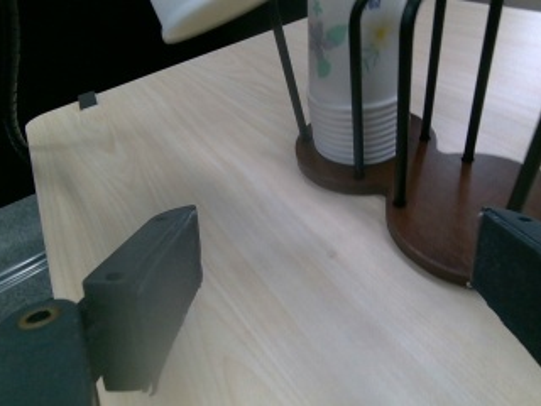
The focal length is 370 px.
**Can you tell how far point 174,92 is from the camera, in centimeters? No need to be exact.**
about 44 cm

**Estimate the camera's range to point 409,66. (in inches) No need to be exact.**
about 6 in

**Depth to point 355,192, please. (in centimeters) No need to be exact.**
about 25 cm

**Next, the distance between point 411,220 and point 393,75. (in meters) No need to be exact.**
about 0.09 m

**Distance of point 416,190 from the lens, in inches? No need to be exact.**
about 9 in

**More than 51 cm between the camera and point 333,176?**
no

